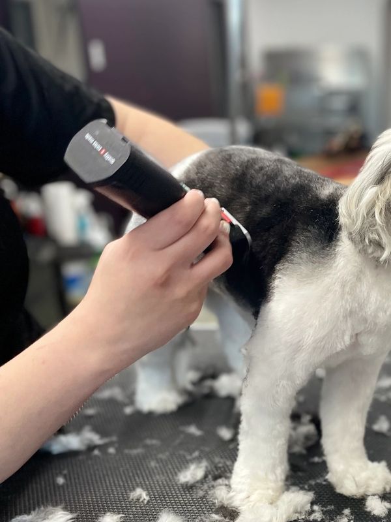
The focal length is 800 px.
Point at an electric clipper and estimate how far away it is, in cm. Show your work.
Position in the image: (134, 178)
Edges: (72, 139), (249, 247)
Size in pixels = √((249 - 72)² + (247 - 139)²) = 207 px
Real size ≈ 15.0 cm
Depth = focal length × real size / size in pixels = 800 × 15.0 / 207 = 58.0 cm
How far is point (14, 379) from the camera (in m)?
0.625
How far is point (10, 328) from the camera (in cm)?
80.6
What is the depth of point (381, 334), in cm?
67.1
